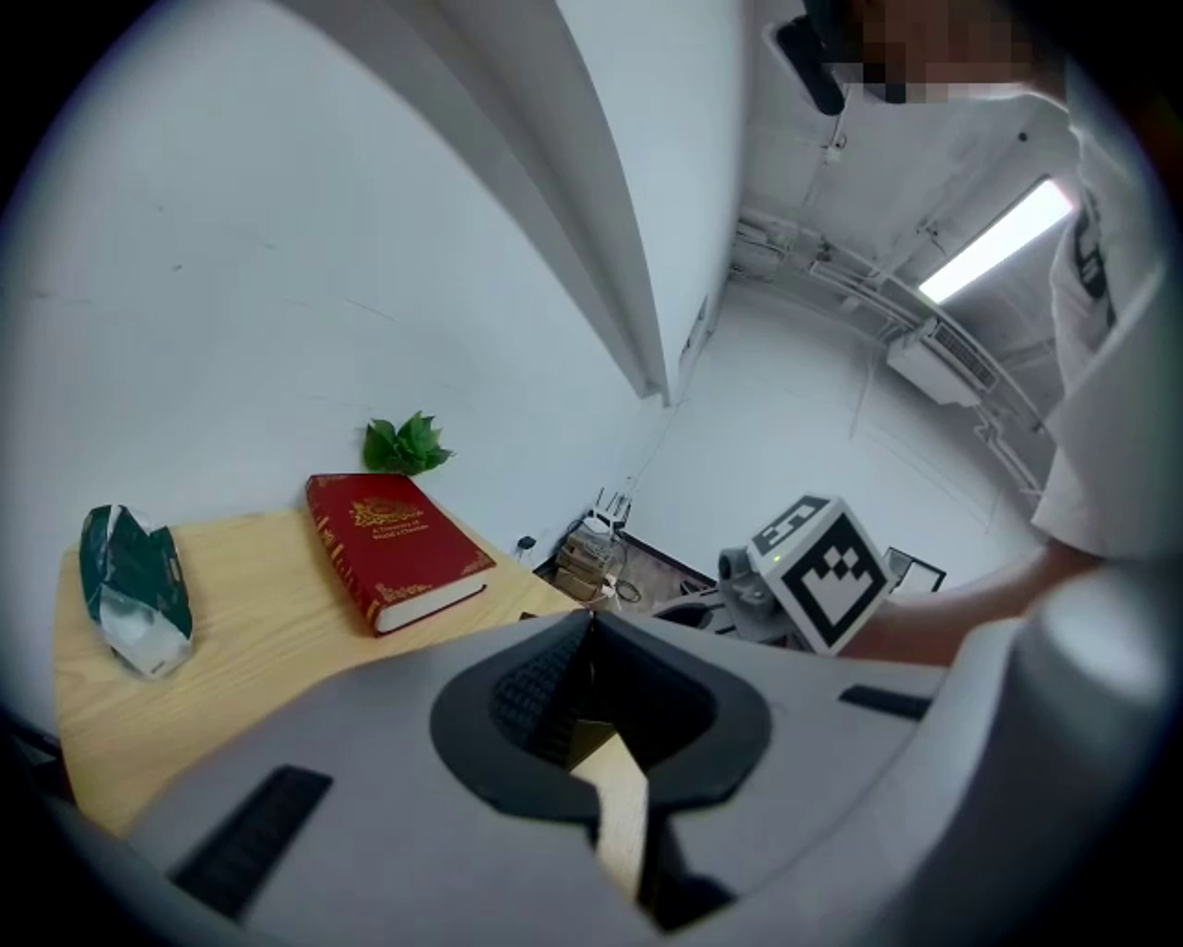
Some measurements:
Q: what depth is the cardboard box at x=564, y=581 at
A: Maybe 1.821 m.
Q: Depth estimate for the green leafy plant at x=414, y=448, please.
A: 0.456 m from the camera.
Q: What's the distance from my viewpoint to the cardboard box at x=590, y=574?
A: Somewhere near 1.803 m.
